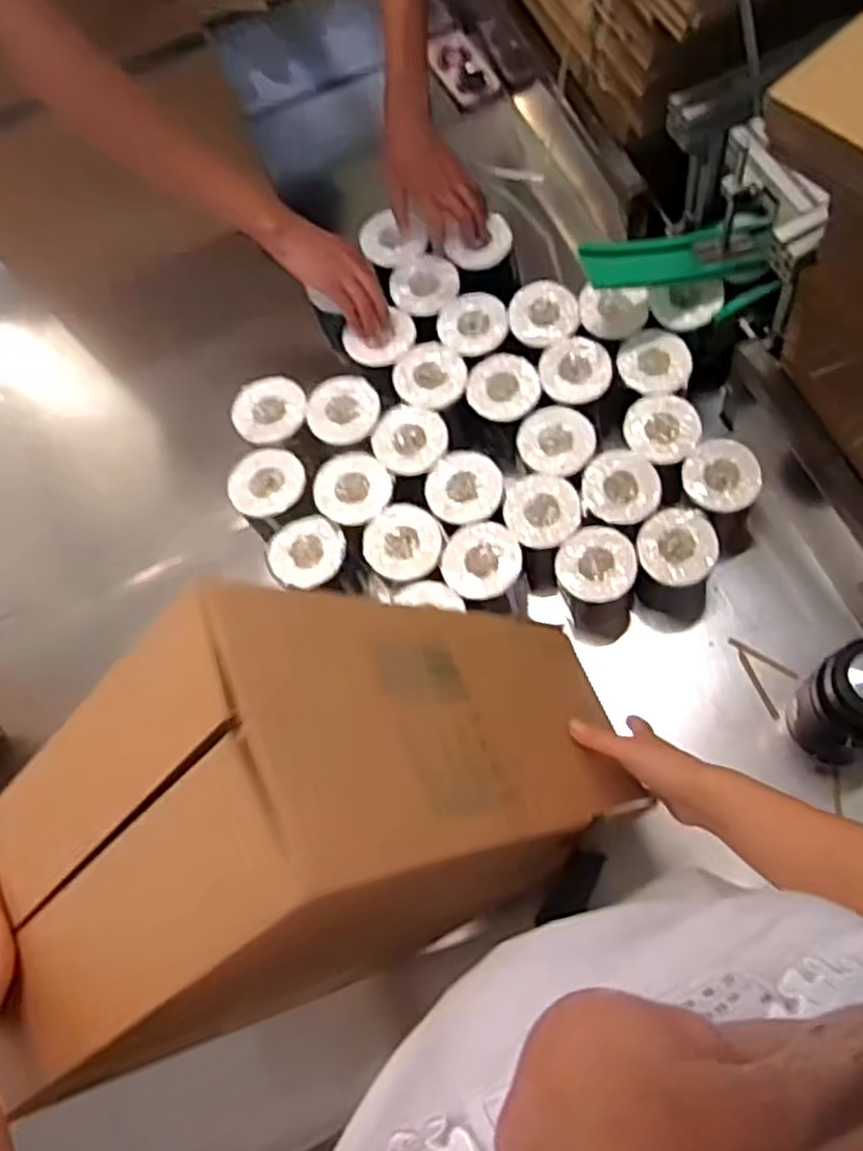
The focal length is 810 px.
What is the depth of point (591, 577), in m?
0.982
